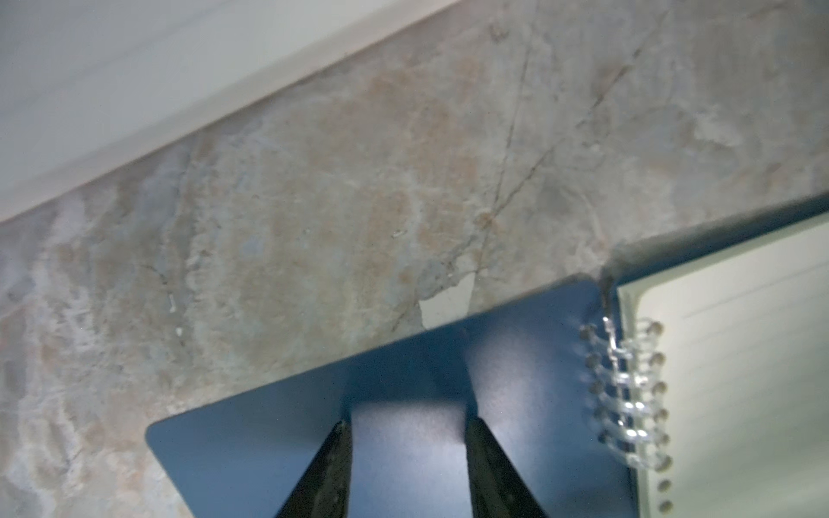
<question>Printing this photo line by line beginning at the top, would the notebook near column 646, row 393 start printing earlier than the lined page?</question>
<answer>no</answer>
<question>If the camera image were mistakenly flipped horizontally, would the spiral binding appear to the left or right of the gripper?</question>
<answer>left</answer>
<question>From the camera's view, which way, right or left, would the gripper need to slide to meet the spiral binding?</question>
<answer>right</answer>
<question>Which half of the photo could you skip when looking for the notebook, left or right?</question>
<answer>left</answer>
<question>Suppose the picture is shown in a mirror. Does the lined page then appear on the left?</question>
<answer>yes</answer>
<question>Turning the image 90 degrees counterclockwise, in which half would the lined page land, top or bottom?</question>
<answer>top</answer>
